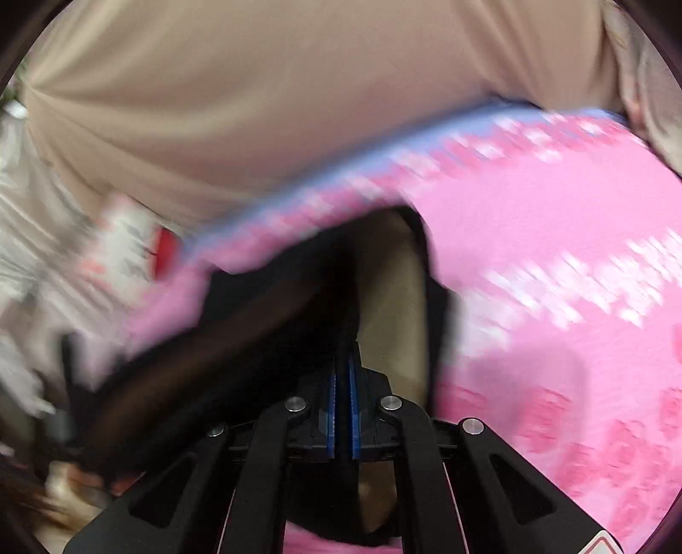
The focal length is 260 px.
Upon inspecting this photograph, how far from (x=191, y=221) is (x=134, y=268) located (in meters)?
0.26

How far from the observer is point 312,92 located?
0.35 metres

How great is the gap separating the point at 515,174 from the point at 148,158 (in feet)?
2.54

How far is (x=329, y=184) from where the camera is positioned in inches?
16.70

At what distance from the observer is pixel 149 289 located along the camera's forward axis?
61.5 cm

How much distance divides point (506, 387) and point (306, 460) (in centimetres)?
12.1

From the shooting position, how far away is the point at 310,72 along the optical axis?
12.37 inches

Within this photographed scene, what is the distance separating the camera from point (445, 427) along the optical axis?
0.230 feet

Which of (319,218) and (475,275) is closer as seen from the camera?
(475,275)

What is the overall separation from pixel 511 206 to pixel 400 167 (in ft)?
0.60

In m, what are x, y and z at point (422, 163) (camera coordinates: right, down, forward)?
(0.109, -0.171, 0.329)

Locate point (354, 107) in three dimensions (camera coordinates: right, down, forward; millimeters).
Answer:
(20, -310, 385)

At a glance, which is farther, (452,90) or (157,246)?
(157,246)

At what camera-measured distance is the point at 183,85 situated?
1.024ft

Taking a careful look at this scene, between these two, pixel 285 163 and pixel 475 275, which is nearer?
pixel 475 275

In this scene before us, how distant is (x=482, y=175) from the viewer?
25.5 centimetres

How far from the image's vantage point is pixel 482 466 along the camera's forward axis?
0.05 meters
